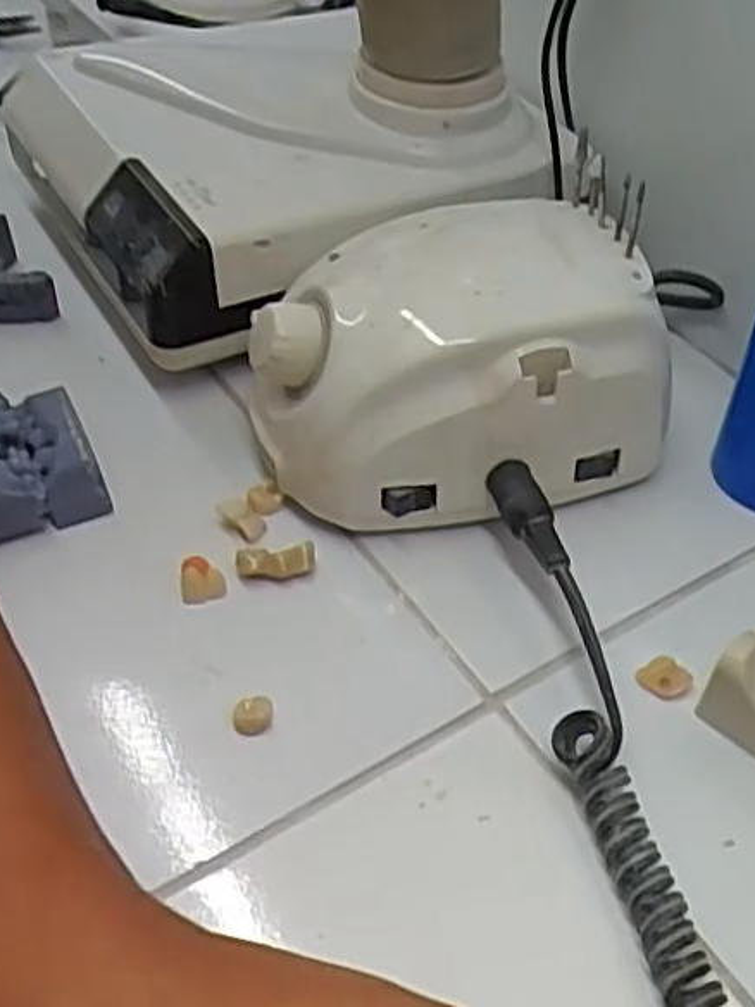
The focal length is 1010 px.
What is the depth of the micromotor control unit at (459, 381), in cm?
36.5
